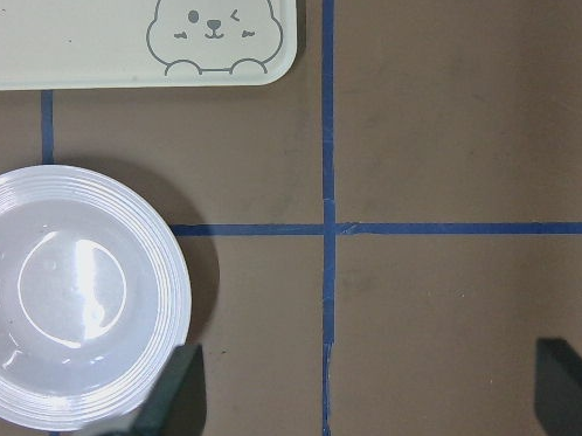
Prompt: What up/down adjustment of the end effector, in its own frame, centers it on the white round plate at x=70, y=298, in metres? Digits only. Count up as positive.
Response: -0.094

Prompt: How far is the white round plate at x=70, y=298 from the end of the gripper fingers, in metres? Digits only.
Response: 0.399

